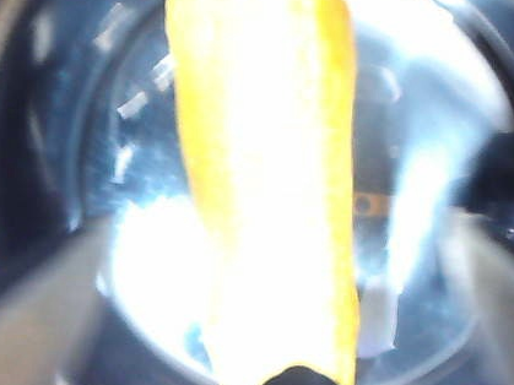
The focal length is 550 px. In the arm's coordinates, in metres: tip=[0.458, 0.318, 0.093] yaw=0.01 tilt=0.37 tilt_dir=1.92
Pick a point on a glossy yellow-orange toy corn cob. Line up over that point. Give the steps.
Glossy yellow-orange toy corn cob: at (264, 156)
Spot straight below the gripper: (291, 224)
Offset right in the picture ≈ -0.001 m
Offset up in the picture ≈ 0.019 m
Picture right, in the arm's axes = (cos(yaw), sin(yaw)) = (cos(0.01), sin(0.01)) = (1.000, 0.010)
Picture up, in the arm's axes = (-sin(yaw), cos(yaw)) = (-0.010, 1.000)
Move = offset right × picture right + offset up × picture up = -0.001 × (1.000, 0.010) + 0.019 × (-0.010, 1.000) = (-0.001, 0.019) m
Target = tip + move = (0.458, 0.318) + (-0.001, 0.019) = (0.457, 0.337) m
Distance to move = √((-0.001)² + 0.019²) = 0.019 m
Lined up before moving (within 0.02 m)? 0.019 < 0.02, so yes
